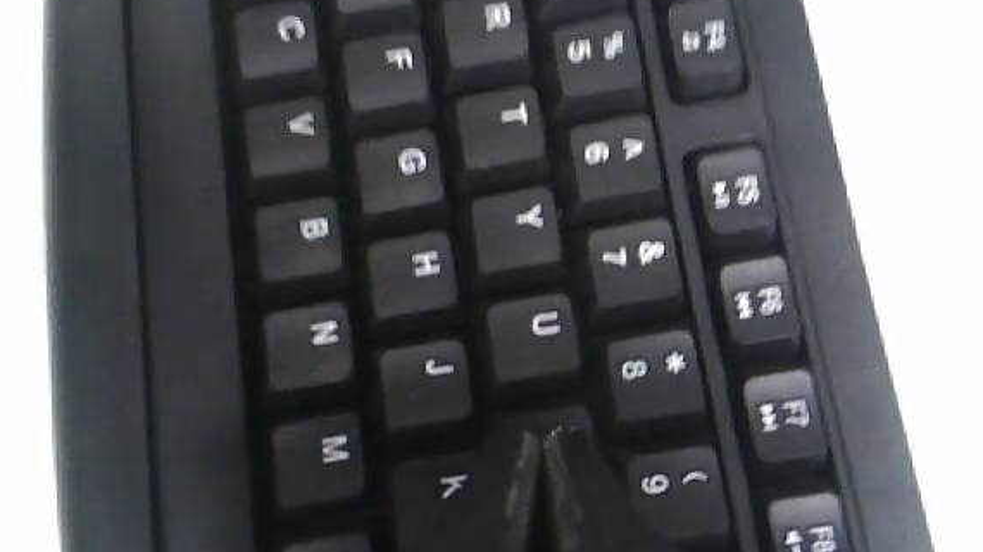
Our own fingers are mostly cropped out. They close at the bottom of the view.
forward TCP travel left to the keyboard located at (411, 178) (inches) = 1.8
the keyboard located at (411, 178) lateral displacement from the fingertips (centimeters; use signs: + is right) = -2.1
